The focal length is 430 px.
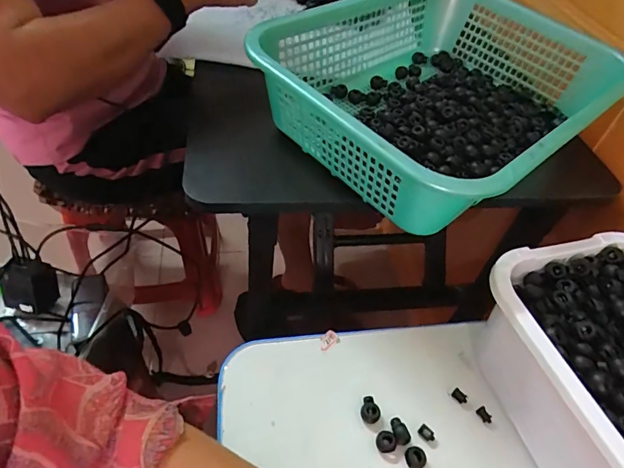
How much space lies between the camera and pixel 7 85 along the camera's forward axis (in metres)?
0.468

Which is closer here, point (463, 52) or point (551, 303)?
point (551, 303)

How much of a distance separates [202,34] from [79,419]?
547 mm

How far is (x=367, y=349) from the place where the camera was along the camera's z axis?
44.3cm

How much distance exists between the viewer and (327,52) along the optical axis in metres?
0.519

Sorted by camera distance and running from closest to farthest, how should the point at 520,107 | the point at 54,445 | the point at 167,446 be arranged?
the point at 54,445, the point at 167,446, the point at 520,107

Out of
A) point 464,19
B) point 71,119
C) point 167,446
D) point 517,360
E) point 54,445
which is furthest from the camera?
point 71,119

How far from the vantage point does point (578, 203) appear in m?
0.504

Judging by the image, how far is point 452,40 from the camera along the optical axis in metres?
0.623

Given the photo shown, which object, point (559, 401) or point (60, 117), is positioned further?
point (60, 117)

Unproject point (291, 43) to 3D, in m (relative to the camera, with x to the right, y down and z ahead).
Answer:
(-0.023, -0.213, 0.474)

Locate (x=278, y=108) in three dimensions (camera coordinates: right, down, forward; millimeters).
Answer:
(-35, -134, 455)

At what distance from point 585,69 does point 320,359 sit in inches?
18.73

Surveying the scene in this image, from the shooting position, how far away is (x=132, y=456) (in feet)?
0.929

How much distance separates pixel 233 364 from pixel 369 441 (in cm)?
14.3

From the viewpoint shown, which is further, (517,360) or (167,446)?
(517,360)

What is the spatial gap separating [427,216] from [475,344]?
15.9cm

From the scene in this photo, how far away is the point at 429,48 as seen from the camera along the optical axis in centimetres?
62.8

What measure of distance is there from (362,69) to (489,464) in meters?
0.472

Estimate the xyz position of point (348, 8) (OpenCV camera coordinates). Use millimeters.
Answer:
(44, -273, 513)

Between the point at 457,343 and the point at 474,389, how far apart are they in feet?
0.157

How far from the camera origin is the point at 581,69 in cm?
53.7

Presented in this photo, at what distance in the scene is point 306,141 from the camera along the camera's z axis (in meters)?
0.456
